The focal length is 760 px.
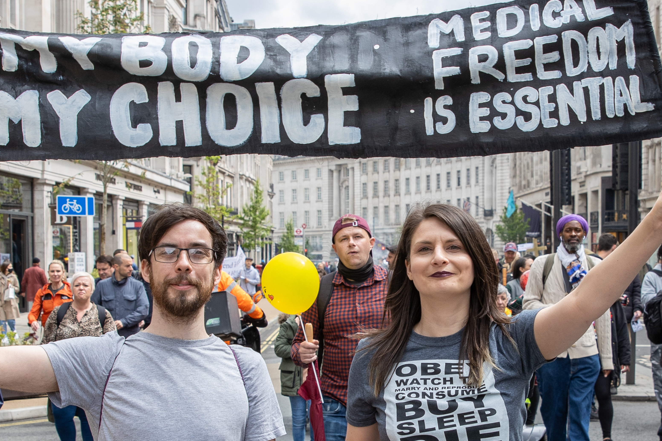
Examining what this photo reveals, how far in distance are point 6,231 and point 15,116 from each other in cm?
2123

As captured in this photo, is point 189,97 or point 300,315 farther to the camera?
point 300,315

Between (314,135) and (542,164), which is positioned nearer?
(314,135)

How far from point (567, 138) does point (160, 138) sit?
5.73 feet

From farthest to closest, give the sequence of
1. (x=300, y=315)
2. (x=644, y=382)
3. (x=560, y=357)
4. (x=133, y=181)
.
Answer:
(x=133, y=181), (x=644, y=382), (x=560, y=357), (x=300, y=315)

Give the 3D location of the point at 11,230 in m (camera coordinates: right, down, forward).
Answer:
(-9.87, 0.30, 23.06)

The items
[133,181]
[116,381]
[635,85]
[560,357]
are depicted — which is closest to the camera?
[116,381]

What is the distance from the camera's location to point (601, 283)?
2.17 meters

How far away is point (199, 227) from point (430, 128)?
53.3 inches

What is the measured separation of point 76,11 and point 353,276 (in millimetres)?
20293

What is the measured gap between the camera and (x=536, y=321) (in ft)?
7.57

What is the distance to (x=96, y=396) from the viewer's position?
2.23m

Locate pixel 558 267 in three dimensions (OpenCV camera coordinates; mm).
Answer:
(1904, 397, 6432)

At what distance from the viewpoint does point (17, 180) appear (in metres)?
23.8

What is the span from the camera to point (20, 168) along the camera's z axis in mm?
23419

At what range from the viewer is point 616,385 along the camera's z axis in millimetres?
8627

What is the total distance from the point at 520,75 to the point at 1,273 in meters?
16.5

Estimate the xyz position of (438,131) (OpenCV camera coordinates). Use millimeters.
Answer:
(472, -389, 3385)

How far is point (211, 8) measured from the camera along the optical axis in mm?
60564

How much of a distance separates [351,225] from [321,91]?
142cm

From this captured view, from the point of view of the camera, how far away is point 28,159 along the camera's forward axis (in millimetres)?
3227

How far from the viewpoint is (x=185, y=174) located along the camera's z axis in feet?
151

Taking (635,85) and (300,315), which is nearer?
(635,85)
